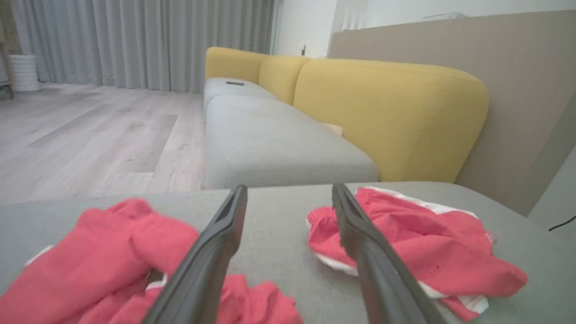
<question>What distance separates the spot at pixel (96, 104) from the camera in millimetres? Use a full sentence.</question>
<answer>Looking through the camera, the spot at pixel (96, 104) is about 2077 mm away.</answer>
<question>Which is further into the scene, the spot at pixel (287, 159) or the spot at pixel (184, 174)? Use a full sentence.</question>
<answer>As for the spot at pixel (287, 159) and the spot at pixel (184, 174), the farther away is the spot at pixel (184, 174).</answer>
<question>what is distance between the spot at pixel (185, 116) and the spot at pixel (184, 174)
Answer in millimetres. Use a full sentence.</question>
<answer>Going straight from the spot at pixel (185, 116) to the spot at pixel (184, 174) covers 1204 mm.</answer>
<question>closer to camera: the spot at pixel (265, 271) or the spot at pixel (498, 184)? Use a full sentence.</question>
<answer>Comparing the spot at pixel (265, 271) and the spot at pixel (498, 184), the smaller distance from the camera belongs to the spot at pixel (265, 271).</answer>
<question>How far is the spot at pixel (265, 271) from the spot at pixel (187, 143) in millimetres? Use a full sentence.</question>
<answer>The spot at pixel (265, 271) and the spot at pixel (187, 143) are 1479 mm apart.</answer>
<question>Can you tell me which is farther away, the spot at pixel (185, 116) or the spot at pixel (187, 143)? Use a full sentence.</question>
<answer>Of the spot at pixel (185, 116) and the spot at pixel (187, 143), the one with the larger depth is the spot at pixel (185, 116).</answer>
<question>Taking depth into account, what's the distance between the spot at pixel (96, 104) and the spot at pixel (287, 159) in millimetres? Use a full sentence.</question>
<answer>The distance from the spot at pixel (96, 104) to the spot at pixel (287, 159) is 2426 mm.</answer>
